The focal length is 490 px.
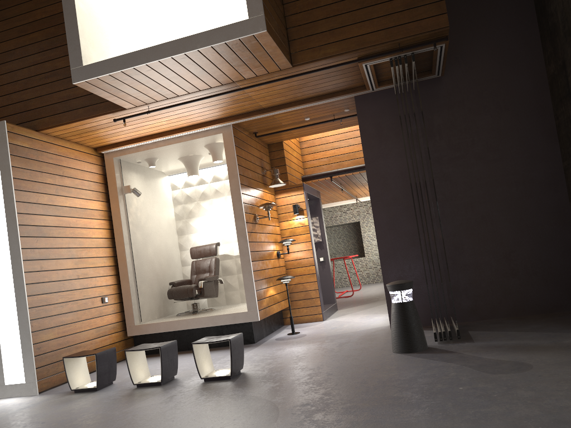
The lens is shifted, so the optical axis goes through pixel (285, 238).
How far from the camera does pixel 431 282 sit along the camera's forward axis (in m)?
5.04

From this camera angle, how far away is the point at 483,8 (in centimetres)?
604

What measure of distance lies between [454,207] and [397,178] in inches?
31.0

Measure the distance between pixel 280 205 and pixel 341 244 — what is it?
8785 millimetres

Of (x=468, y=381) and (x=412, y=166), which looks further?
(x=412, y=166)

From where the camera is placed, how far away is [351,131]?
9.44 m

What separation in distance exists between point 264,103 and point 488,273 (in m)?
3.47

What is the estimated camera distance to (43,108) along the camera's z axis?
6.01 m

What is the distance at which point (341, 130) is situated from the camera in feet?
31.1

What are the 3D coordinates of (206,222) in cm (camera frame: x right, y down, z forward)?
(-137, -29, 860)

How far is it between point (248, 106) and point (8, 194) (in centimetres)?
297

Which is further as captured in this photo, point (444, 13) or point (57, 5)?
point (57, 5)

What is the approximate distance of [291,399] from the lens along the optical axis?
148 inches

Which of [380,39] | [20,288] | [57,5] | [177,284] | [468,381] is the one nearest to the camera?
[468,381]

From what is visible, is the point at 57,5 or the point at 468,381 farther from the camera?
the point at 57,5

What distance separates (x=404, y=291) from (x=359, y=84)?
2.70 m

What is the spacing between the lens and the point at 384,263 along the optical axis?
20.7ft

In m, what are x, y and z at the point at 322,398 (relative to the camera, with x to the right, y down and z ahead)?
(0.27, 1.19, 3.66)

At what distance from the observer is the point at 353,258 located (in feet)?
51.9

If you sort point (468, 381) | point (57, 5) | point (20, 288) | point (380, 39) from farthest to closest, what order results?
point (57, 5) → point (20, 288) → point (380, 39) → point (468, 381)

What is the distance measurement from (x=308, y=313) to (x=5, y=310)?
14.5 ft

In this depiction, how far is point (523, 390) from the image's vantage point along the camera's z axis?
318 centimetres

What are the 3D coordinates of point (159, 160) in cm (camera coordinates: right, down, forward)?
(-197, -123, 774)
